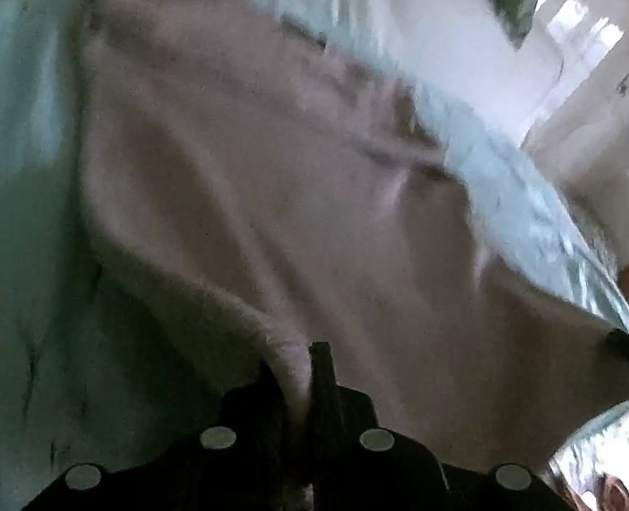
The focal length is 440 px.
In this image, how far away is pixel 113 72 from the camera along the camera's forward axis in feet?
0.902

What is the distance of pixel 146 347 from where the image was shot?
0.188 meters

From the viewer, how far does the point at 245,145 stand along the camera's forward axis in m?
0.301

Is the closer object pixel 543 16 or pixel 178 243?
pixel 178 243

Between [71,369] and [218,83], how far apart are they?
0.829 feet

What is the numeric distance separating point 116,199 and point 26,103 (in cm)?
10.2

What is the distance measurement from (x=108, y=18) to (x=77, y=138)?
0.460 ft

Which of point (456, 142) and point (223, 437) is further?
point (456, 142)

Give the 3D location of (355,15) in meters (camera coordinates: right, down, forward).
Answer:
(0.075, -0.421, 0.694)

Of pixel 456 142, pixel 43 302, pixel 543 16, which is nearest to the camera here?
pixel 43 302

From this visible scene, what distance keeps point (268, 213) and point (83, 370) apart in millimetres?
146

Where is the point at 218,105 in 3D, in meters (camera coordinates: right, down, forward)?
(-0.072, -0.112, 0.311)

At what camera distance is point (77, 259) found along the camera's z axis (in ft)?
0.627

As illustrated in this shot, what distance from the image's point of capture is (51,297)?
17.2 cm

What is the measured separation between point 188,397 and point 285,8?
1.925ft

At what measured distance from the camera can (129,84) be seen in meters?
0.276

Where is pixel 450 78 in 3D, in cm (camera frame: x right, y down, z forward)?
(29.7, -38.1, 87.0)

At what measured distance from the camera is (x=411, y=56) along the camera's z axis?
797mm

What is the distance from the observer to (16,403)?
137mm

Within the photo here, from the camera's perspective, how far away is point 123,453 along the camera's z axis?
0.153 meters

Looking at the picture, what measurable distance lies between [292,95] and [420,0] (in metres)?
0.501

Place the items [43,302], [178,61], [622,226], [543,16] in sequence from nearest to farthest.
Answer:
1. [43,302]
2. [178,61]
3. [543,16]
4. [622,226]

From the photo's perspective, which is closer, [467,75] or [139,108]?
[139,108]
